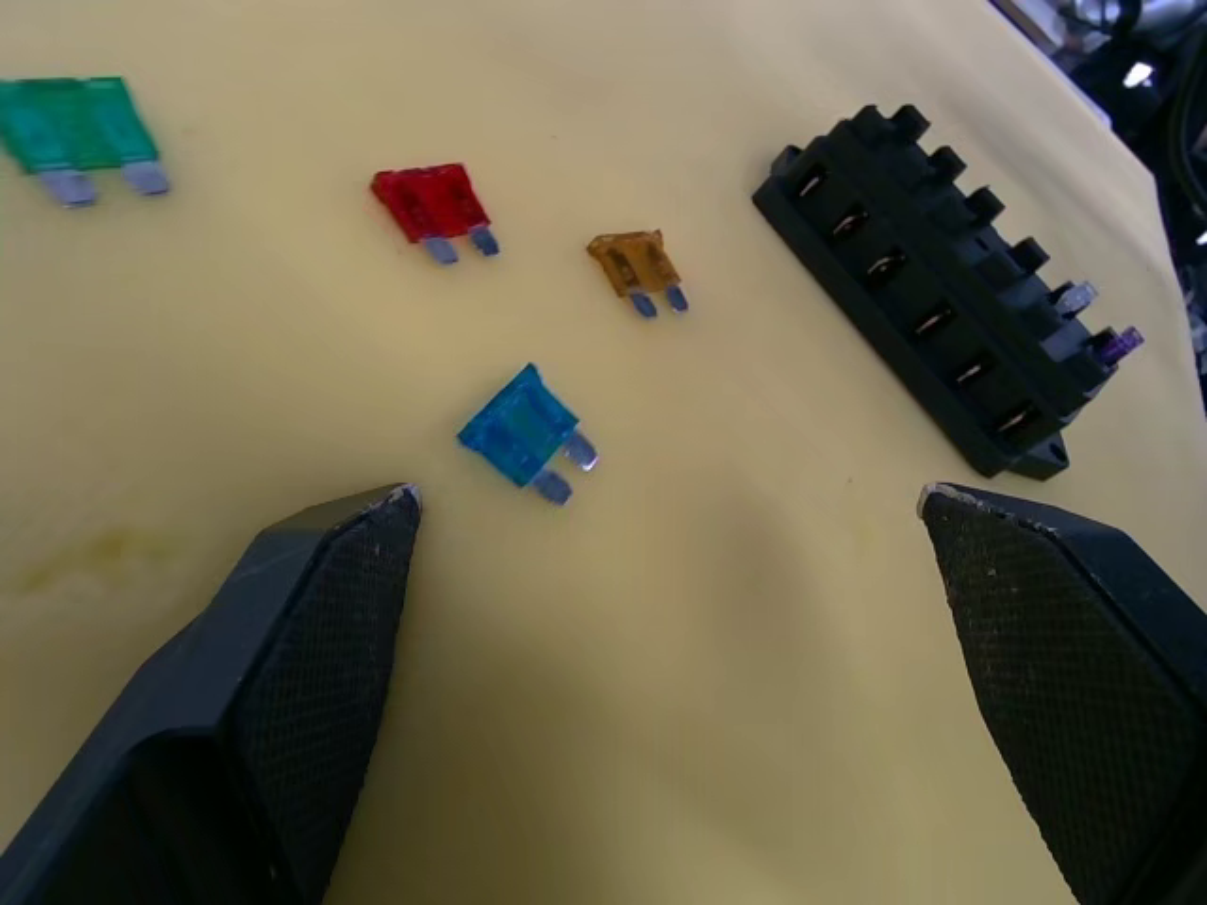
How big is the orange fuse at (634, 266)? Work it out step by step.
Actual size ≈ 1.8 cm
Opposite edges: (620, 234), (656, 315)
Size in pixels = √((656 - 620)² + (315 - 234)²) = 89 px
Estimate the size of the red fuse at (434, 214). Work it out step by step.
Actual size ≈ 1.8 cm
Opposite edges: (413, 168), (455, 261)
Size in pixels = √((455 - 413)² + (261 - 168)²) = 102 px
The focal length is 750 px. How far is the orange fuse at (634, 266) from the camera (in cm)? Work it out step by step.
Distance = focal length × actual size / size in pixels = 750 × 1.8 / 89 = 15.2 cm
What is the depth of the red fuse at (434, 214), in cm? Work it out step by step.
Distance = focal length × actual size / size in pixels = 750 × 1.8 / 102 = 13.2 cm
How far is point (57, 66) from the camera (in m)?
0.107
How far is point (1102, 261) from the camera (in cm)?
34.5
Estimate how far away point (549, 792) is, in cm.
9.2
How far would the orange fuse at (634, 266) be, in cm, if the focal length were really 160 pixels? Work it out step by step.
Distance = focal length × actual size / size in pixels = 160 × 1.8 / 89 = 3.2 cm
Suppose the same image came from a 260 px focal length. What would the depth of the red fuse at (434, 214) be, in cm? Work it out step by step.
Distance = focal length × actual size / size in pixels = 260 × 1.8 / 102 = 4.6 cm
